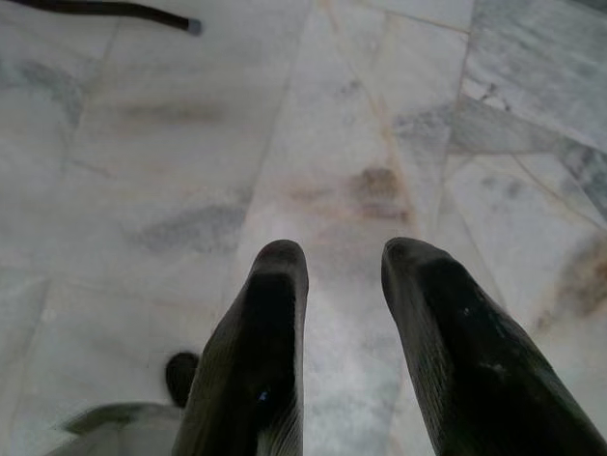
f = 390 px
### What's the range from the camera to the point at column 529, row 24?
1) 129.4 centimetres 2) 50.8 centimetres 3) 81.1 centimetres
3

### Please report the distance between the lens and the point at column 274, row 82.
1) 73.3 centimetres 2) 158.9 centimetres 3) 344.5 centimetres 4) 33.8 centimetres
1

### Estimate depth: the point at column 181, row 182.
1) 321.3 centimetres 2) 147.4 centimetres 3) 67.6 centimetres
3

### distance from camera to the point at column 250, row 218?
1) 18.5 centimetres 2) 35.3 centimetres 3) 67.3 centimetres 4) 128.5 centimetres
3

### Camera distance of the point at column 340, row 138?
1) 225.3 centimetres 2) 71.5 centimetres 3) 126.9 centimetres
2

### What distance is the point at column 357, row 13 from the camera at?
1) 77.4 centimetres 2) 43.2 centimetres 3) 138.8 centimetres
1

